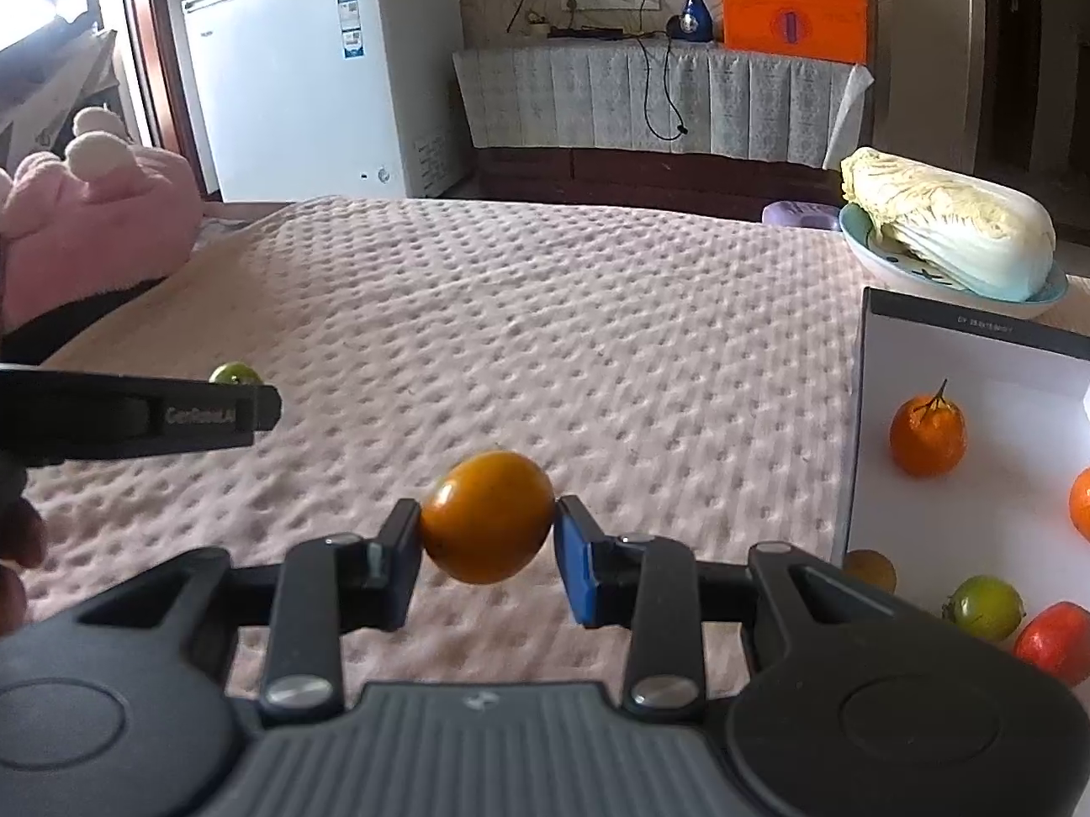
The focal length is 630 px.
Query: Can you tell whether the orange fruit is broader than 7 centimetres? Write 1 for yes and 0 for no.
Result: 0
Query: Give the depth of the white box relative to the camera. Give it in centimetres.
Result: ~28.1 centimetres
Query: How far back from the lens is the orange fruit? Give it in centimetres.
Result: ~13.4 centimetres
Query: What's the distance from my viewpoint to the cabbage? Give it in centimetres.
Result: ~35.6 centimetres
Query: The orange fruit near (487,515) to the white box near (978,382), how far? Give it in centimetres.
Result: ~32.5 centimetres
